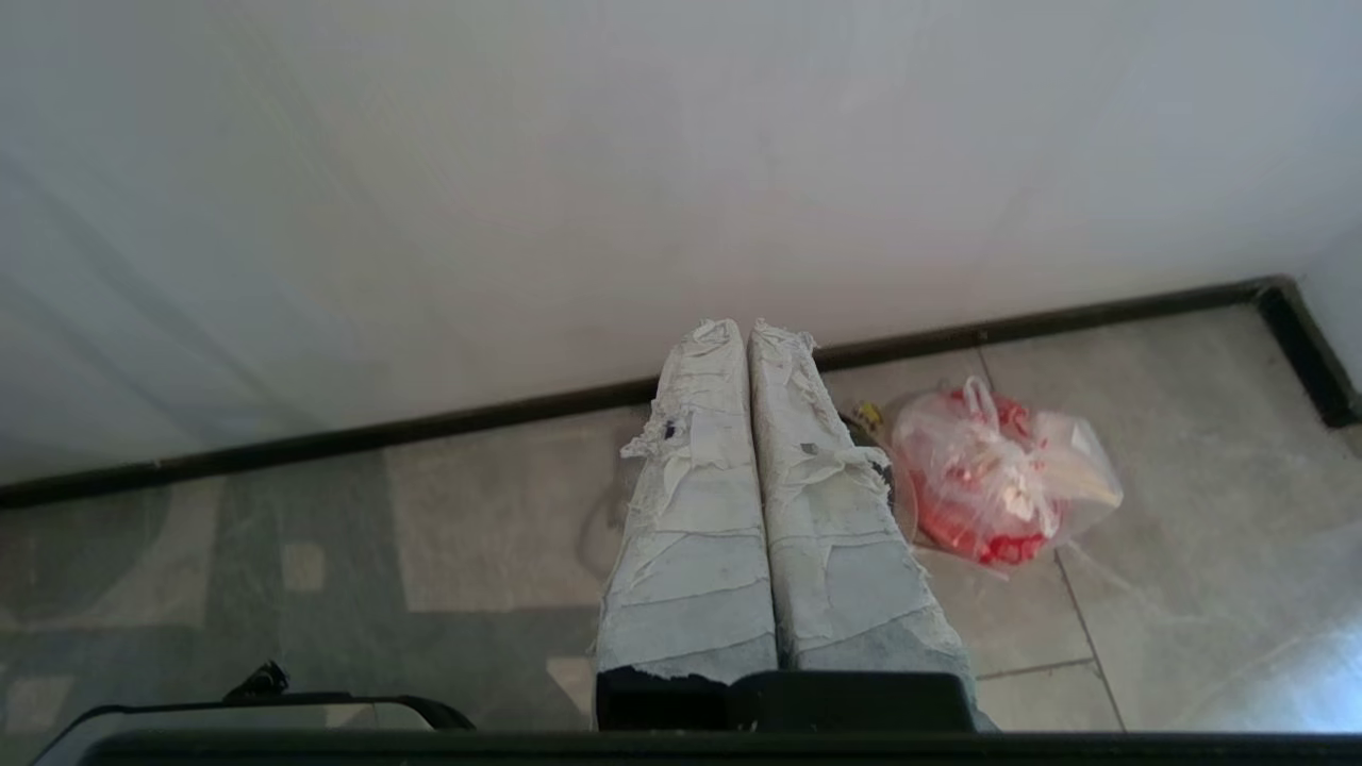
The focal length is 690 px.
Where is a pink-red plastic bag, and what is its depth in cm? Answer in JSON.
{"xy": [1005, 469], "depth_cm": 66.9}
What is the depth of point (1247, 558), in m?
0.72
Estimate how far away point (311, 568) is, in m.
0.78
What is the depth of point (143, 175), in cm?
44.9
